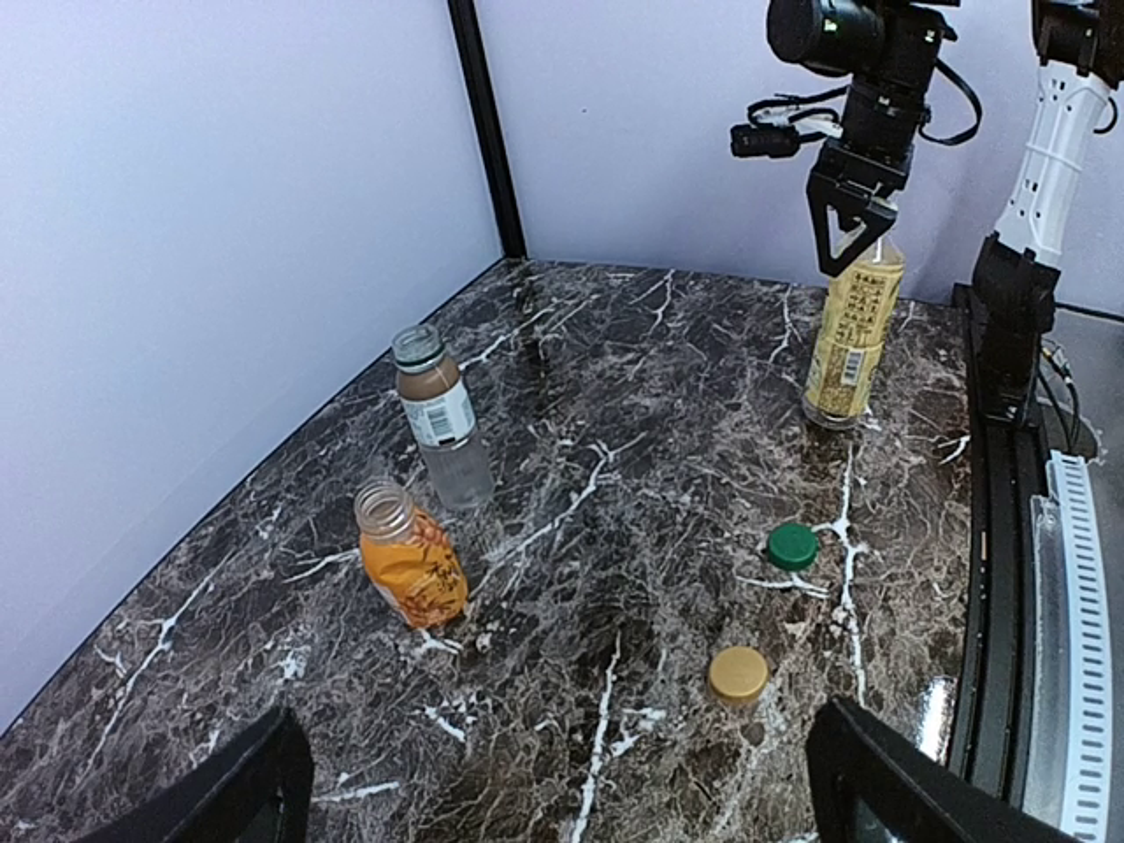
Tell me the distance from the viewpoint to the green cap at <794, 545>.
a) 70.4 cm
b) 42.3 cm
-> b
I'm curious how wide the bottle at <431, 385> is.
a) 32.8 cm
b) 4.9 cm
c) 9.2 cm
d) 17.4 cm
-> b
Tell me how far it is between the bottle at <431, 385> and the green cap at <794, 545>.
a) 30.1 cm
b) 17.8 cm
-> a
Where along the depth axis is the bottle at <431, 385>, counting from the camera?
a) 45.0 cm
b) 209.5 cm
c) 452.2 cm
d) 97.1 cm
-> a
